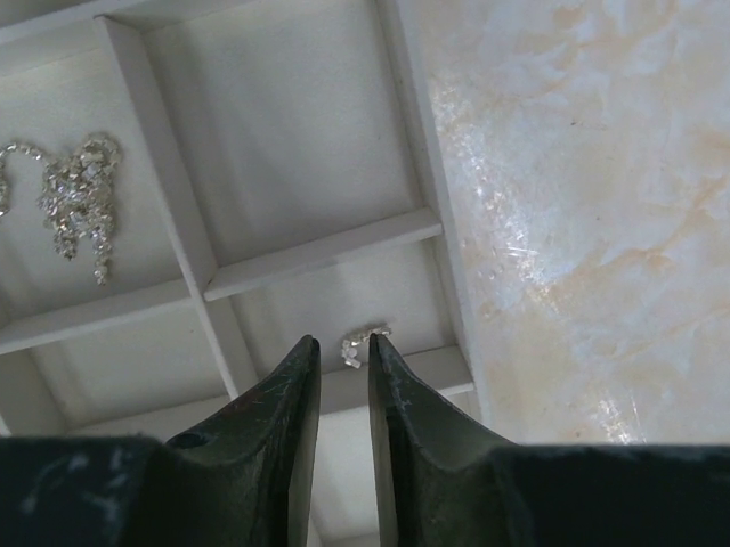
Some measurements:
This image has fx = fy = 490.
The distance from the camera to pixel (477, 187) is 17.3 cm.
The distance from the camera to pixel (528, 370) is 19.7 cm.
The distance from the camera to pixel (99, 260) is 17.0 cm.
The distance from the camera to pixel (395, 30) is 14.5 cm.
